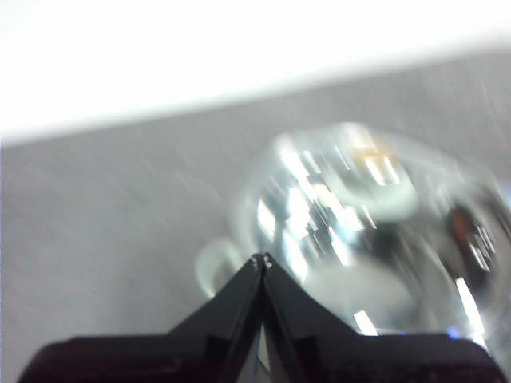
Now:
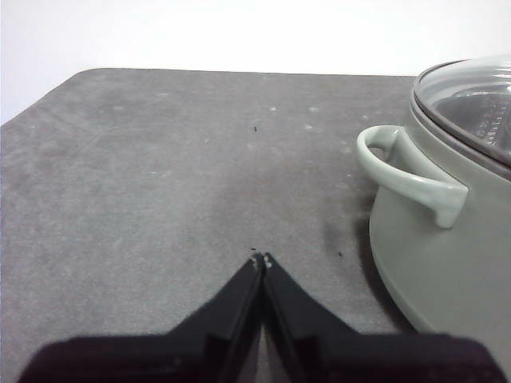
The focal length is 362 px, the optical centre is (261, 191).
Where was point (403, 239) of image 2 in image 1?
hidden
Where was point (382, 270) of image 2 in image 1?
hidden
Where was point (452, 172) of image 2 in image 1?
hidden
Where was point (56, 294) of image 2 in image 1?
out of view
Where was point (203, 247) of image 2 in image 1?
hidden
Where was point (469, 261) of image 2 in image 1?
hidden
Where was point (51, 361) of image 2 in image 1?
on the gripper
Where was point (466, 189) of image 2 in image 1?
hidden
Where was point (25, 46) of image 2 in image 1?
out of view
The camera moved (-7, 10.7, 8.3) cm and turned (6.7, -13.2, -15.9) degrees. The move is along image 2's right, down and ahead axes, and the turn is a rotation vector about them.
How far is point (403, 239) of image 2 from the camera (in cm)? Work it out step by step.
Same point in image 1: hidden, so can't triangulate
Depth ≈ 22.0 cm
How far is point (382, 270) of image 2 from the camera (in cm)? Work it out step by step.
Same point in image 1: hidden, so can't triangulate
Depth ≈ 25.0 cm
